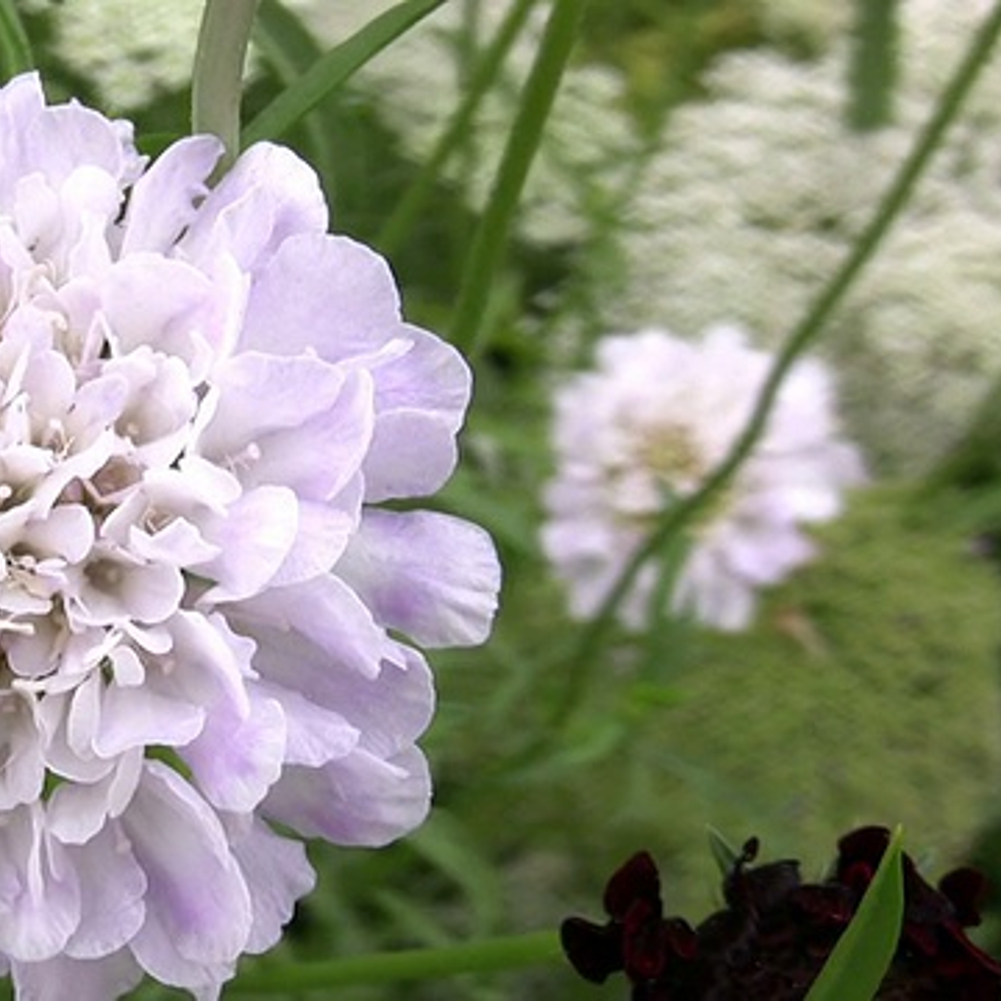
(1) If I'm looking through this camera, how far away is point (293, 232)? Round it. Don't use digits.
Solution: twenty-five centimetres
(2) Measured from the camera, is point (774, 471) farther than point (766, 271)?
Solution: no
(3) What is the depth value of the white flower at (674, 454)? Round it. Don't use digits.
Solution: forty-six centimetres
(4) The white flower at (674, 454) to point (766, 271), how far? Round it. Don't use digits.
Solution: nine centimetres
(5) 32 centimetres — is point (760, 524) closer than that to the camera?
Solution: no
(6) I need the actual distance from point (293, 232) to point (774, 471), not the on-screen one. Round it. Don't use digits.
Solution: twenty-three centimetres
